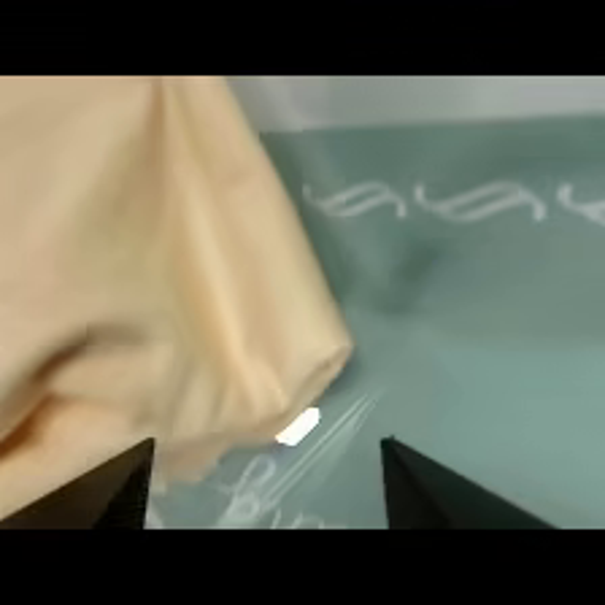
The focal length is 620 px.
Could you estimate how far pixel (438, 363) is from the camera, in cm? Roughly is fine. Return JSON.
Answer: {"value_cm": 18}
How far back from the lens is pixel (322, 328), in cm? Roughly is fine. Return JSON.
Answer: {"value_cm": 18}
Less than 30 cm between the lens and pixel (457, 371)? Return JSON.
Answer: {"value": true}
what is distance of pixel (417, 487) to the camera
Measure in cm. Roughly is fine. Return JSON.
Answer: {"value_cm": 17}
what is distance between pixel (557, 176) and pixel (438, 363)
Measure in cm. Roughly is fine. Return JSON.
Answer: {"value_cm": 6}
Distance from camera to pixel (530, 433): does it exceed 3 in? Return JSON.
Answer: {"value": true}
